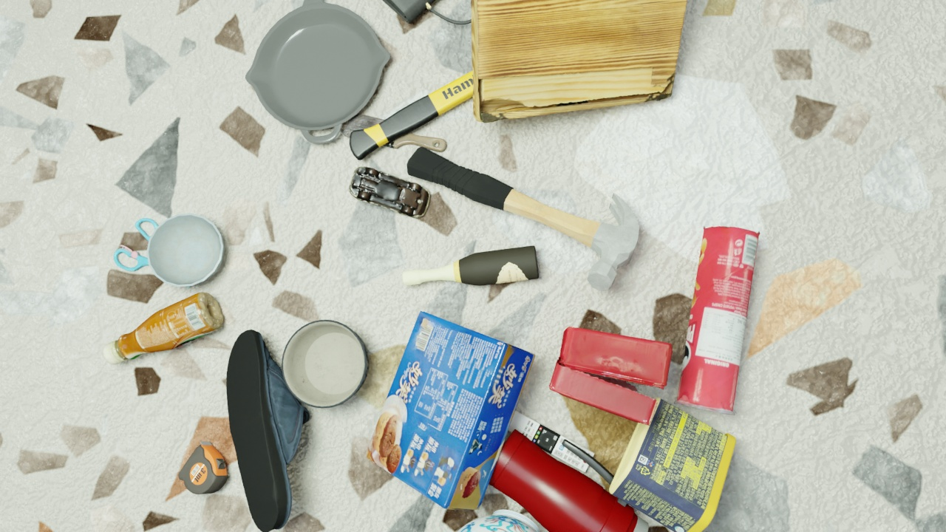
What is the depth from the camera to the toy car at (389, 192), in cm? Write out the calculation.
Edge pixels: (351, 179), (428, 205)
Physical size across the line of sight ≈ 11.4 cm
Size in pixels = sqrt((428 - 351)^2 + (205 - 179)^2) = 81 px
Focal length ≈ 680 px
Distance = focal length * physical size / size in pixels = 680 * 11.4 / 81 = 95.7 cm
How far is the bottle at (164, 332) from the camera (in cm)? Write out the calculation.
Edge pixels: (104, 355), (220, 306)
Physical size across the line of sight ≈ 17.8 cm
Size in pixels = sqrt((220 - 104)^2 + (355 - 306)^2) = 126 px
Distance = focal length * physical size / size in pixels = 680 * 17.8 / 126 = 96.1 cm
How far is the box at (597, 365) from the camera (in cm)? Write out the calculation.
Edge pixels: (559, 356), (666, 385)
Physical size across the line of sight ≈ 13.5 cm
Size in pixels = sqrt((666 - 559)^2 + (385 - 356)^2) = 111 px
Distance = focal length * physical size / size in pixels = 680 * 13.5 / 111 = 82.7 cm
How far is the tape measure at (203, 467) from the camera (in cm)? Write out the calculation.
Edge pixels: (219, 451), (189, 491)
Physical size across the line of sight ≈ 6.9 cm
Size in pixels = sqrt((219 - 189)^2 + (491 - 451)^2) = 50 px
Distance = focal length * physical size / size in pixels = 680 * 6.9 / 50 = 93.8 cm
